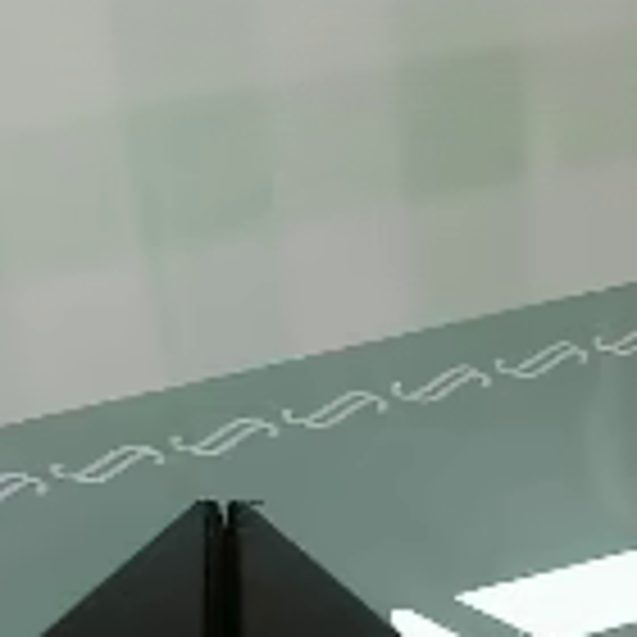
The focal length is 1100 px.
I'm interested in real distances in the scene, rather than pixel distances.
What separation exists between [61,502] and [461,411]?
0.125 metres

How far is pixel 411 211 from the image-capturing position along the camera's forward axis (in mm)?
322

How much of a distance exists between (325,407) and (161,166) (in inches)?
3.41

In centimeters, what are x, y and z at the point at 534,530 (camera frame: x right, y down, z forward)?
(7.0, 6.9, 36.0)

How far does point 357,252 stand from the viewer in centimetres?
31.9

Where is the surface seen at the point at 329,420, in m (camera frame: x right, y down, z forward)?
(0.003, 0.031, 0.327)

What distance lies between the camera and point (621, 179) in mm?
343

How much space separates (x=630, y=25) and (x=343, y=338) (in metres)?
0.125

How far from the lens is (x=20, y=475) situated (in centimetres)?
29.8

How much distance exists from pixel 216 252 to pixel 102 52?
6.1 cm

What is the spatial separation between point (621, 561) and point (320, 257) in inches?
6.10

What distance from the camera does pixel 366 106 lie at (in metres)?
0.310

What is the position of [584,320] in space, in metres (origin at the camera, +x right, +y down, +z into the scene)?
(0.083, 0.001, 0.350)

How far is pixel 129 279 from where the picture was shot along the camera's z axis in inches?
11.71

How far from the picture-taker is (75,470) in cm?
30.3

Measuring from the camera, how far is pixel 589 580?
0.372 metres

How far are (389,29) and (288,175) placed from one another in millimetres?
48

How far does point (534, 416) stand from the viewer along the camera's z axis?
351 millimetres
